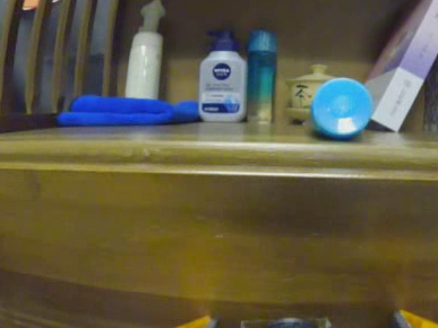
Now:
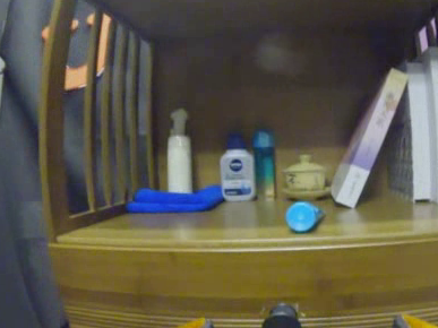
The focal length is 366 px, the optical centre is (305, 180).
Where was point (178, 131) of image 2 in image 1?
[148, 28]
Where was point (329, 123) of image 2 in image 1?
[354, 35]
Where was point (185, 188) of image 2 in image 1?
[146, 96]
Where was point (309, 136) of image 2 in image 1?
[325, 47]
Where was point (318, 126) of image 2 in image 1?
[339, 37]
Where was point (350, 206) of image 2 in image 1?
[391, 127]
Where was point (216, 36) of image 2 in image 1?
out of view
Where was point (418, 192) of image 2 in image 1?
out of view
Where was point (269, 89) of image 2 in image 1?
out of view
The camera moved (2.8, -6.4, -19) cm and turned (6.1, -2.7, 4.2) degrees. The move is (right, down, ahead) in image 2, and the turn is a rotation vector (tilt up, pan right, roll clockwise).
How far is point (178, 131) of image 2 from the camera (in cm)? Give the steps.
Match in image 1: (148, 28)
Lens distortion: too large to triangulate
Estimated depth: about 64.1 cm
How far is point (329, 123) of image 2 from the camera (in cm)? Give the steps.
Match in image 1: (354, 35)
Lens distortion: too large to triangulate
Estimated depth: about 67.3 cm
